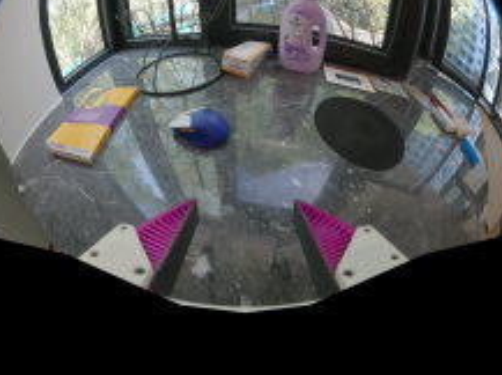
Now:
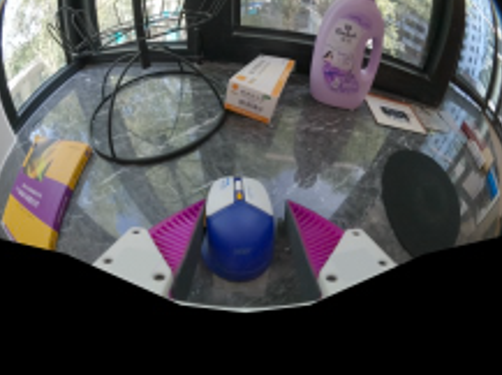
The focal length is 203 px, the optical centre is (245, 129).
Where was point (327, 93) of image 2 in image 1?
[289, 62]
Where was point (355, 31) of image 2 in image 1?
[301, 21]
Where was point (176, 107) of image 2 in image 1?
[193, 73]
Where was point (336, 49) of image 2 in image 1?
[291, 33]
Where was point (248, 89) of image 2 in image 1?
[234, 57]
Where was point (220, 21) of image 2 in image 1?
[222, 20]
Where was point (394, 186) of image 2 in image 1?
[326, 112]
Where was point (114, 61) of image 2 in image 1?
[145, 47]
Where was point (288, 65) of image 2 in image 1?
[264, 46]
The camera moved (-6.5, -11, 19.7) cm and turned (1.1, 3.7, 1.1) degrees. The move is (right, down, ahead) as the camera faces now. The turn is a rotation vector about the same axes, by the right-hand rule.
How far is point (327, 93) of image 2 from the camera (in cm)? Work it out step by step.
In image 1: (289, 62)
Lens distortion: too large to triangulate
Estimated depth ≈ 34.0 cm
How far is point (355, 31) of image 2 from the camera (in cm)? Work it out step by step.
In image 1: (301, 21)
Lens distortion: too large to triangulate
Estimated depth ≈ 25.6 cm
